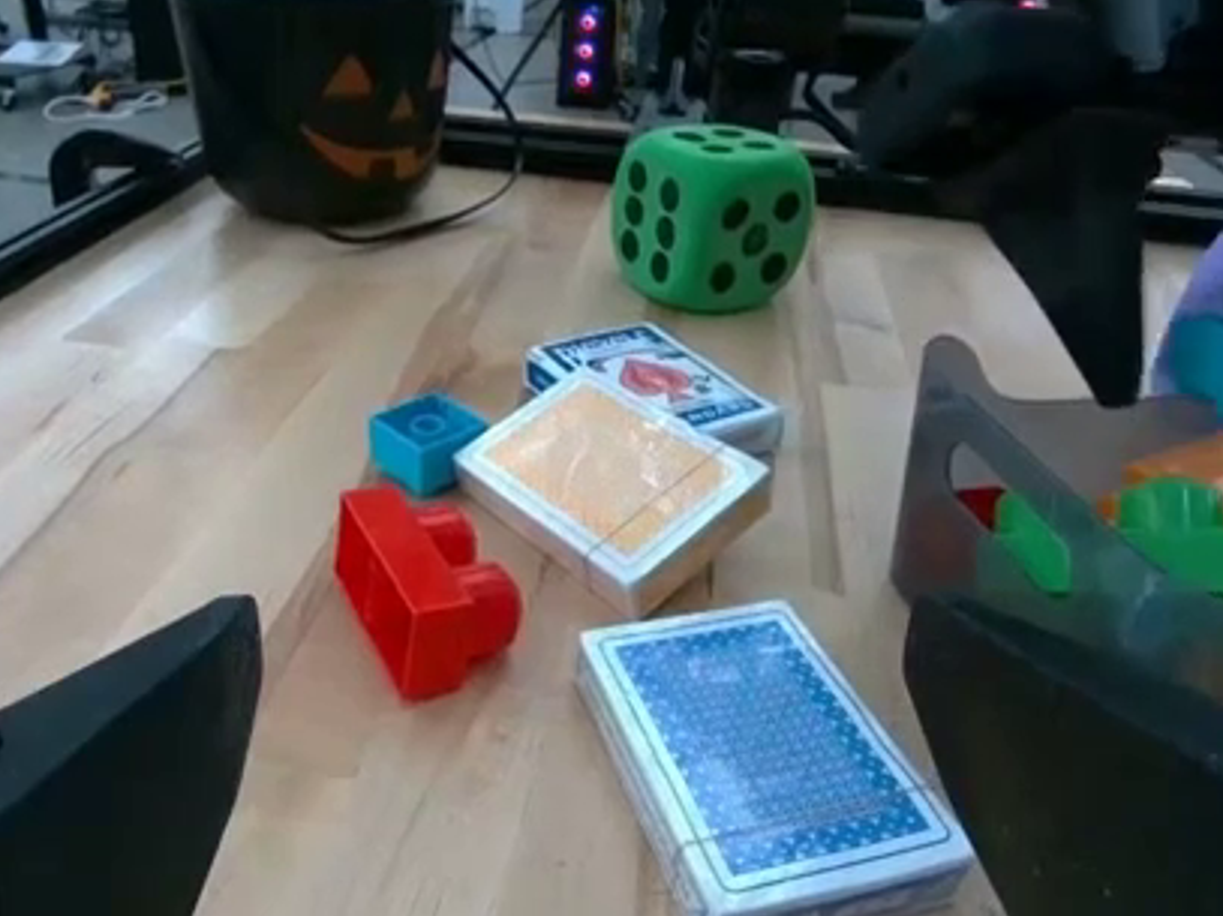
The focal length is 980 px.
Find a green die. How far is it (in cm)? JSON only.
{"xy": [713, 202], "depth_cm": 48.4}
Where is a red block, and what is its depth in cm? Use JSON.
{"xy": [431, 599], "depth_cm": 27.3}
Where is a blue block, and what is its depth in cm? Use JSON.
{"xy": [425, 427], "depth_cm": 37.4}
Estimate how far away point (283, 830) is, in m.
0.242
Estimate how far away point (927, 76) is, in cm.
26.8
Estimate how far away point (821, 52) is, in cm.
65.3
